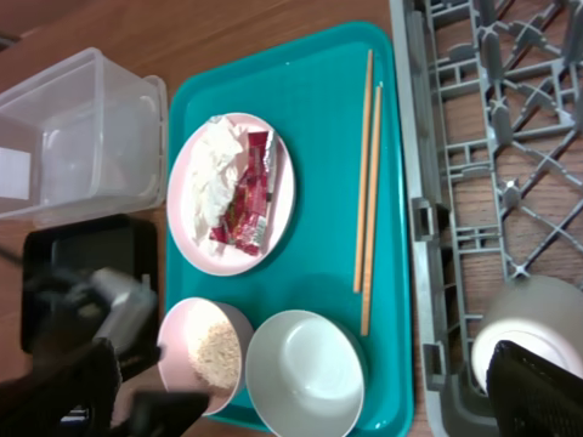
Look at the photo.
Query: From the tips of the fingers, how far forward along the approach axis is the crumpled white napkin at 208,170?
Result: 358 mm
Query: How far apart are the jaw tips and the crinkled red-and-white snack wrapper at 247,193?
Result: 338 mm
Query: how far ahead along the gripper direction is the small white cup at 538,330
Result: 91 mm
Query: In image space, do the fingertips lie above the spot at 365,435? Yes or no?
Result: yes
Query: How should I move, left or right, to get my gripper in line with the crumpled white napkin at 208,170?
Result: left
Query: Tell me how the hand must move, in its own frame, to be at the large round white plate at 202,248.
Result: left 121 mm, then down 159 mm, then forward 342 mm
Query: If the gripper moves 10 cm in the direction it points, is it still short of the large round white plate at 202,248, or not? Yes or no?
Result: yes
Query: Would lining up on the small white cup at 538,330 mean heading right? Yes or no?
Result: yes
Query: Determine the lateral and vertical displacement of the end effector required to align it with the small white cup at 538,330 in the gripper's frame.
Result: right 124 mm, then down 68 mm
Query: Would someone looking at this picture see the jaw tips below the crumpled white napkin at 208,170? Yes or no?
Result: yes
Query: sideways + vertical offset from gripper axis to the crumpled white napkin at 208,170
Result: left 109 mm, then down 67 mm
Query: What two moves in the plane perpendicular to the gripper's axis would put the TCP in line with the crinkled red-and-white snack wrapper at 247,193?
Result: left 60 mm, then down 81 mm
